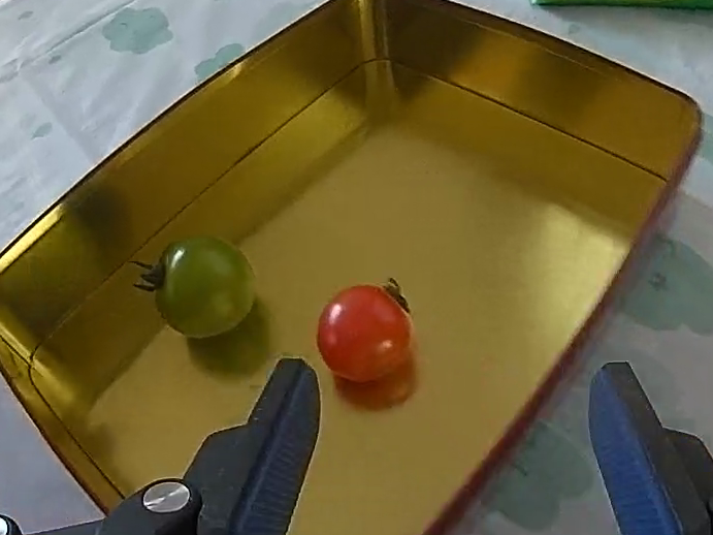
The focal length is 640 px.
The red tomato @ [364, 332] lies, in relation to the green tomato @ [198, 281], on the right side of it in the image.
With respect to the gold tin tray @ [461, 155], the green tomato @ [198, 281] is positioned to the left in the frame.
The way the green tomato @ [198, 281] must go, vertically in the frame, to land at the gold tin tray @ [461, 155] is up.
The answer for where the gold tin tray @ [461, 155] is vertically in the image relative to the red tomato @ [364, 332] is up.
